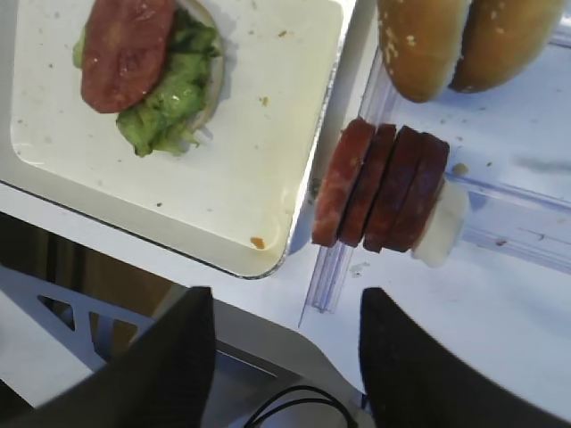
What's the sideways correction so the jaws line up with the tomato slice near column 126, row 30? -> With respect to the gripper tips, the lateral displacement of the tomato slice near column 126, row 30 is 9.0 cm left.
How far should the fingers shift up or down, in the wrist frame, to be in line with the tomato slice near column 126, row 30? -> In the gripper's frame, the tomato slice near column 126, row 30 sits relative to its pointing line, up or down, at 7.2 cm up.
Would the gripper still be short of the tomato slice near column 126, row 30 after advancing 25 cm in the direction it points? (Y/N) -> N
